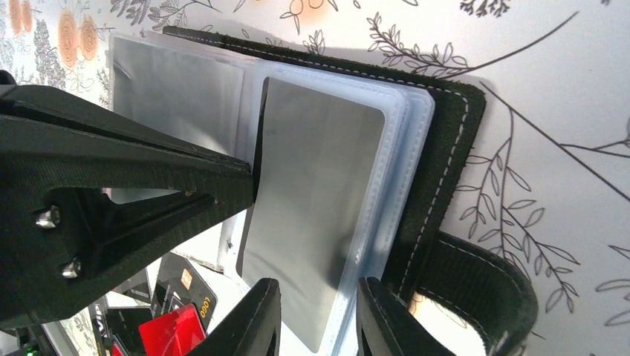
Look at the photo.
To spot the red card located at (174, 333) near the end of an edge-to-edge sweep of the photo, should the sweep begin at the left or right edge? right
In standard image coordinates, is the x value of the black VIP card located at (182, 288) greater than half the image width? no
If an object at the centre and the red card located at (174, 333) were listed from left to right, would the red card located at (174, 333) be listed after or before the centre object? before
